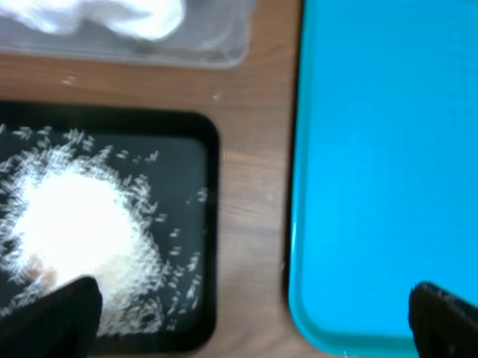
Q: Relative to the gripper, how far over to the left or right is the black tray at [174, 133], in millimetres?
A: left by 75mm
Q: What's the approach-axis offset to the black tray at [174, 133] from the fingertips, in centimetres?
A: 21.1cm
